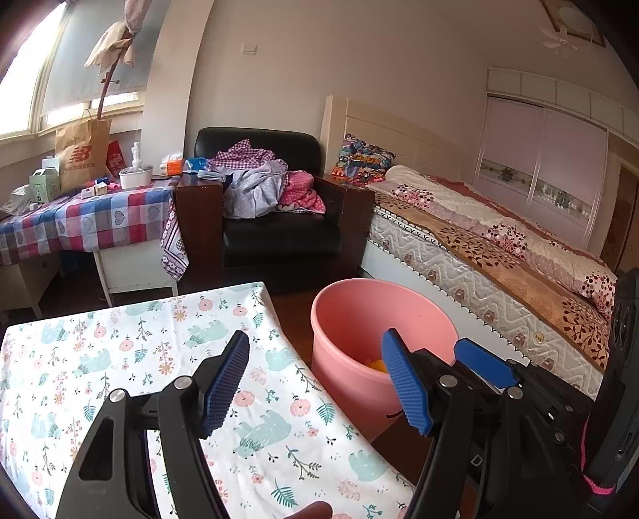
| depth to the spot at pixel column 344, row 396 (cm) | 30 |
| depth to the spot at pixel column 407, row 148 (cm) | 181 |
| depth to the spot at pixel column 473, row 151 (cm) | 237 |
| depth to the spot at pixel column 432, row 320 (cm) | 39 |
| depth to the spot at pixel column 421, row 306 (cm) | 41 |
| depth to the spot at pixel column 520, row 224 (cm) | 91 |
